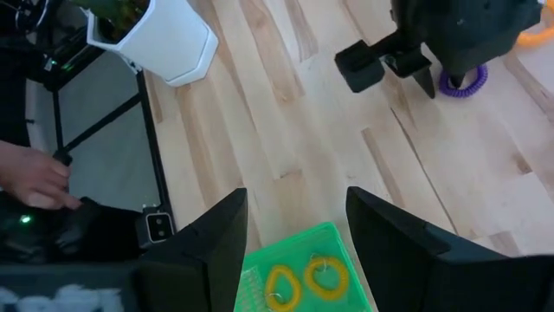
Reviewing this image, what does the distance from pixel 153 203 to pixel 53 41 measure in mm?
2782

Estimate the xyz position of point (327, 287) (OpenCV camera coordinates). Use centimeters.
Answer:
(6.3, 15.8, 33.6)

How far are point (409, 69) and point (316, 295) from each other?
0.271 m

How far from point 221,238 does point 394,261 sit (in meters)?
0.045

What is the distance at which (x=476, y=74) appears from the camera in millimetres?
304

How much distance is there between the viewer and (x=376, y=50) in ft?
0.866

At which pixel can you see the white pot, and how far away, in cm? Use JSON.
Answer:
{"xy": [164, 39], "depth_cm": 38.8}

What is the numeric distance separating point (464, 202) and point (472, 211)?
0.035 feet

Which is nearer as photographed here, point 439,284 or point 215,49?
point 439,284

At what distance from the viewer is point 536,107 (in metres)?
0.279

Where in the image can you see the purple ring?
(461, 82)

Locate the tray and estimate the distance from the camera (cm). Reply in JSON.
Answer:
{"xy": [301, 276], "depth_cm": 35.1}

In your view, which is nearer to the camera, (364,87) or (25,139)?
(364,87)

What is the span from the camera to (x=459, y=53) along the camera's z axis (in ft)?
0.683

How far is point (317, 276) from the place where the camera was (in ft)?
1.123

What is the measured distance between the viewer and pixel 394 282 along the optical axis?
7.4 cm

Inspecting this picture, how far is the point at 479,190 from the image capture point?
0.945 ft

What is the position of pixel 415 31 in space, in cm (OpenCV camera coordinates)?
(12.0, -10.5, 23.9)

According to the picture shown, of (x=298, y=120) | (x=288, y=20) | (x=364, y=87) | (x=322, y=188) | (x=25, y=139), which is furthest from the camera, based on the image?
(x=25, y=139)

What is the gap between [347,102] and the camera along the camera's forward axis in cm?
36.3
